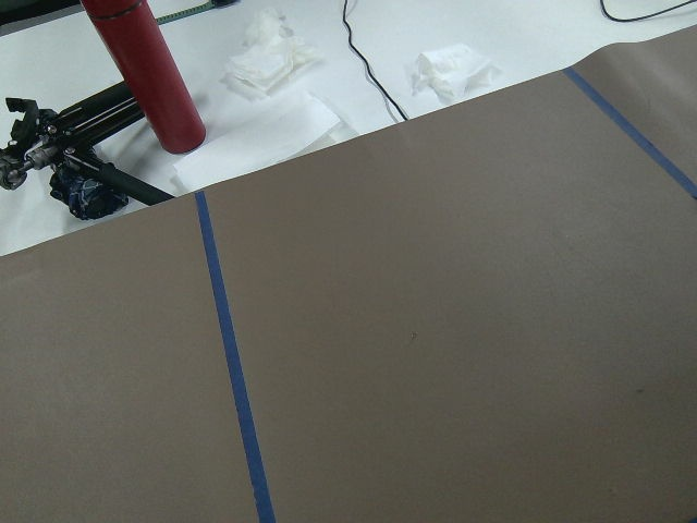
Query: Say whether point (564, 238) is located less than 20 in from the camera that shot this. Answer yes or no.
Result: yes
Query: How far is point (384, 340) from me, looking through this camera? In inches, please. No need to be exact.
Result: roughly 15 in
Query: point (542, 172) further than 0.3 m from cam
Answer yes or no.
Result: yes
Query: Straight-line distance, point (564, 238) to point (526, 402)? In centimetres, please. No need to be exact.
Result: roughly 15 cm
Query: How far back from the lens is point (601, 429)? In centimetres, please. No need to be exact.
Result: roughly 33 cm
